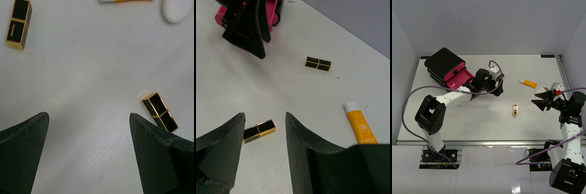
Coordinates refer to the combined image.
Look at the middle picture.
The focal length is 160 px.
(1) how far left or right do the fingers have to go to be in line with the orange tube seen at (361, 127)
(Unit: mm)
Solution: Measured sideways from the fingers, the position of the orange tube seen at (361, 127) is 212 mm to the right.
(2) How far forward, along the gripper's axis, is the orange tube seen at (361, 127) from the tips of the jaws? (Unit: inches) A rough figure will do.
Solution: The orange tube seen at (361, 127) lies ahead of the gripper tips, along the gripper axis, by 4 in.
